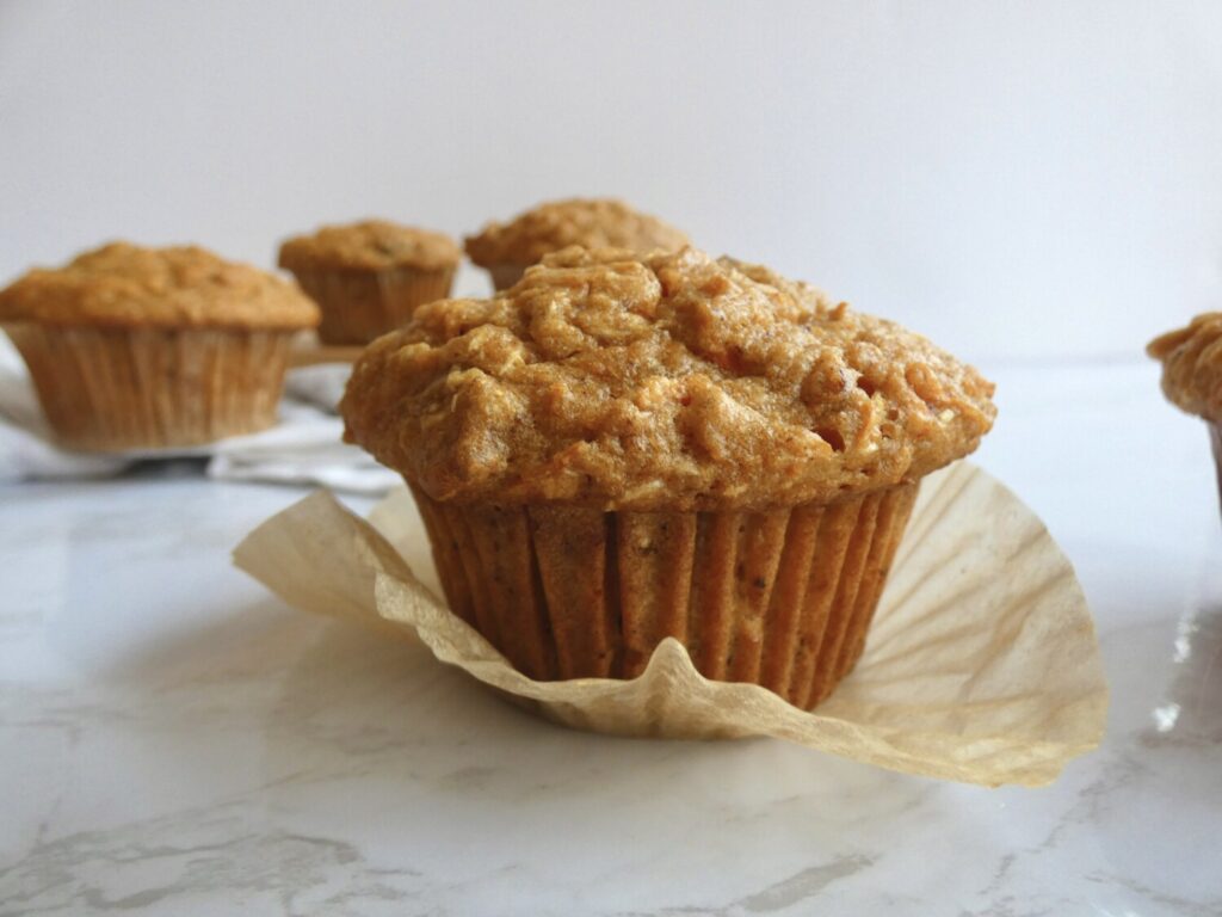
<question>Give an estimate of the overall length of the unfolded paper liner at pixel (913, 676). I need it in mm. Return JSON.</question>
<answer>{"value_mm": 115}</answer>
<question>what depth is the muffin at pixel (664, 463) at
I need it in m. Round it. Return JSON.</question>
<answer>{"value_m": 0.20}</answer>
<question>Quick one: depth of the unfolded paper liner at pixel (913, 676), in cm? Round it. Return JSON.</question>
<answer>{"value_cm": 23}</answer>
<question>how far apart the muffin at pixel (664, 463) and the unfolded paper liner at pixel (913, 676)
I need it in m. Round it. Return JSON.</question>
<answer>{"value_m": 0.05}</answer>
